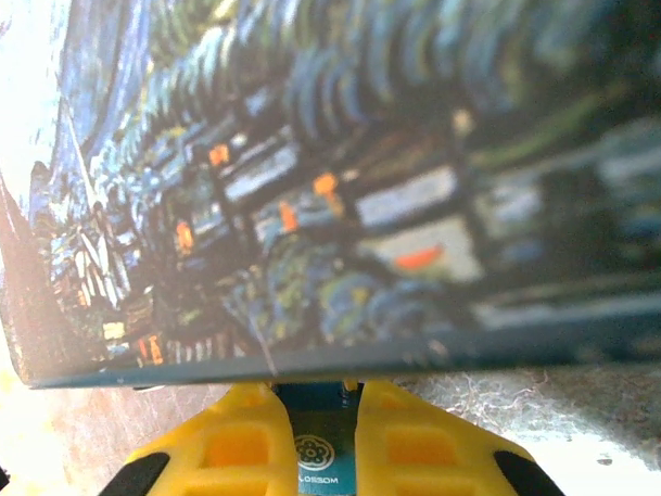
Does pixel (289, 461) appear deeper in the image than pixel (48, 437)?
no

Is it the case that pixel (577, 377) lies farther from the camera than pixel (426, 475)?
yes

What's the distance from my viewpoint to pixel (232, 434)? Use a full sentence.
The scene depth at pixel (232, 434) is 2.7 inches.

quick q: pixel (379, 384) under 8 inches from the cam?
yes

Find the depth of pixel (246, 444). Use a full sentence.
Looking through the camera, pixel (246, 444) is about 2.7 inches away.

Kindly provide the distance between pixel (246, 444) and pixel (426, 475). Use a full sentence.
Going straight from pixel (246, 444) to pixel (426, 475) covers 1.1 inches.

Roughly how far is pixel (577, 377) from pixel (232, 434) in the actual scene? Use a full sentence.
distance from pixel (577, 377) to pixel (232, 434) is roughly 2.8 inches

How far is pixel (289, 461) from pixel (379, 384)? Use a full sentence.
From pixel (289, 461) to pixel (379, 384) it is 1.1 inches.

